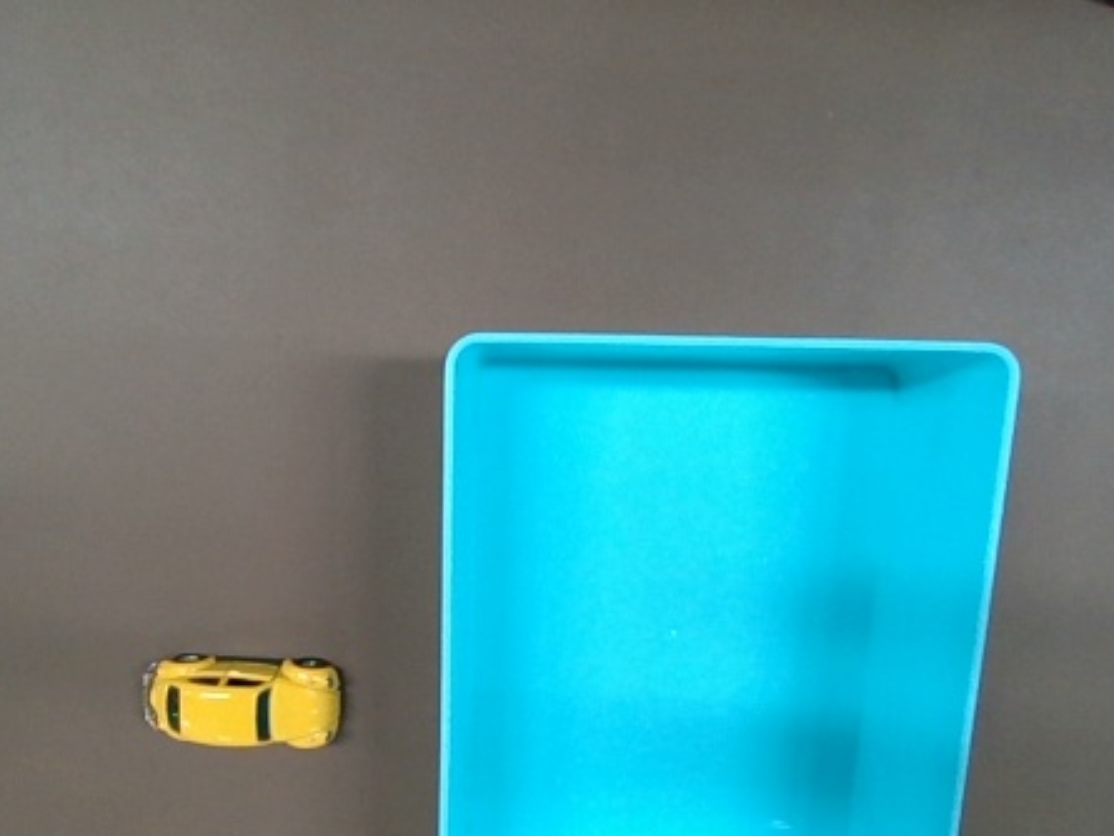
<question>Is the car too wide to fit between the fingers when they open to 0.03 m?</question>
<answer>yes</answer>
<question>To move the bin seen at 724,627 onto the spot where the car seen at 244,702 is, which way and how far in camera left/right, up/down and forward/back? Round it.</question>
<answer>left: 0.26 m; down: 0.04 m; back: 0.01 m</answer>
